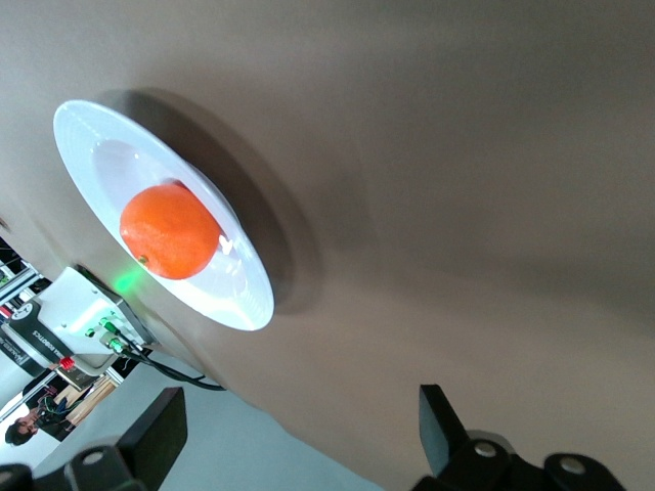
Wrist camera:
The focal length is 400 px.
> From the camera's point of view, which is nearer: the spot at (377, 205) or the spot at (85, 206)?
The spot at (377, 205), it seems.
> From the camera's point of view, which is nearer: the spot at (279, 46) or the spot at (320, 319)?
The spot at (279, 46), it seems.
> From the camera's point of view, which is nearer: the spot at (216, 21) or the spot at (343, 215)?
The spot at (216, 21), it seems.
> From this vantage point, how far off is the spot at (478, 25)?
I'd estimate 5.0 in.
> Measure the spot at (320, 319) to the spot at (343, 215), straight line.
Around 5.2 in, point to point.
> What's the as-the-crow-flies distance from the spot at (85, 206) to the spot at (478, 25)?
It's about 20.8 in.
